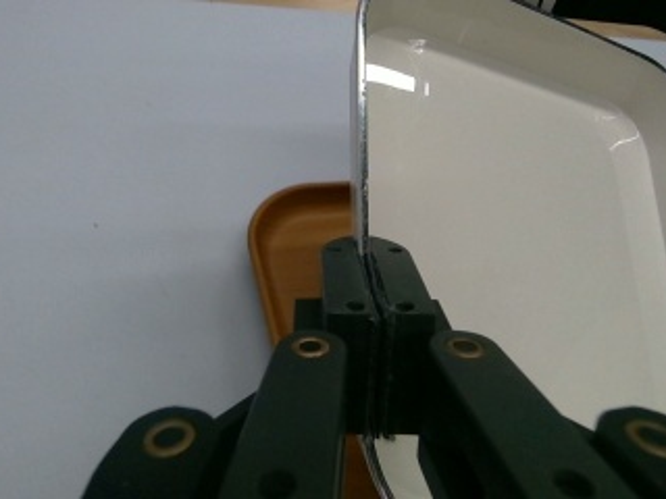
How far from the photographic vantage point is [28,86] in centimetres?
22.5

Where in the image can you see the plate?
(548,208)

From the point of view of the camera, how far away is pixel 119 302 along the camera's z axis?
15.7cm

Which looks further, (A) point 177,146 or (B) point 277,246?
(A) point 177,146

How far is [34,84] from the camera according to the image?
0.745 ft

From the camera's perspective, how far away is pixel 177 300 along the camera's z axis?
16.2 centimetres

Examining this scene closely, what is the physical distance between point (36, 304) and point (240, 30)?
9.54 inches

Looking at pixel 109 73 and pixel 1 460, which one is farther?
pixel 109 73

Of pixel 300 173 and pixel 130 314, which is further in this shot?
pixel 300 173

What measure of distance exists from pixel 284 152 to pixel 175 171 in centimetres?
5.6

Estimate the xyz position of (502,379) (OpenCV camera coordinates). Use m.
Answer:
(0.024, 0.018, 0.064)

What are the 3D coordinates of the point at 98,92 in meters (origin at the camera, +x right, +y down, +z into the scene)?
(-0.124, -0.083, 0.233)

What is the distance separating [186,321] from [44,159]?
10.7 cm

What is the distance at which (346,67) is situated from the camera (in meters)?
0.31

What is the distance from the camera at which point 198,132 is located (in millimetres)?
230

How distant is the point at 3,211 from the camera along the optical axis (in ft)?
0.56

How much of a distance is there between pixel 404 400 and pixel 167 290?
113mm

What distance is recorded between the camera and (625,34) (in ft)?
1.79
